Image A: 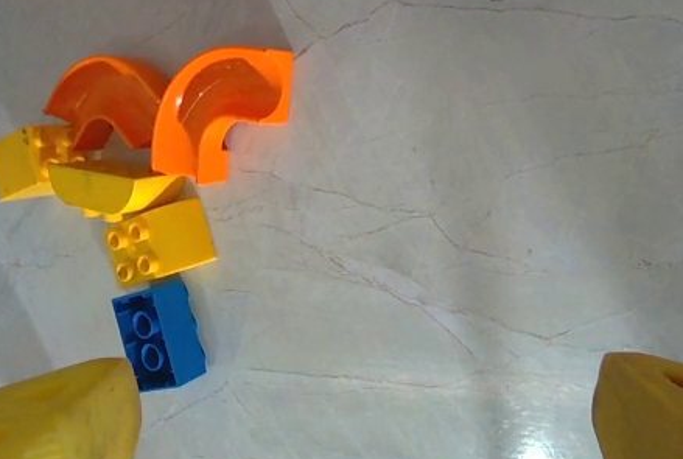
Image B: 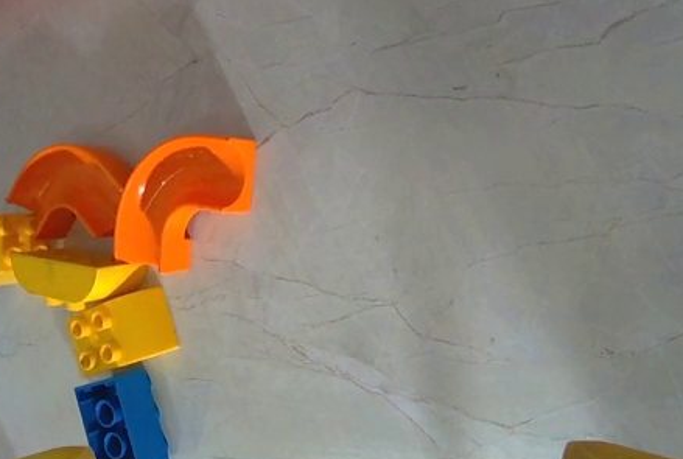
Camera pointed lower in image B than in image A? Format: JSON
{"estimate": "no"}
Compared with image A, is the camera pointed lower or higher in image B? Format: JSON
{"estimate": "higher"}
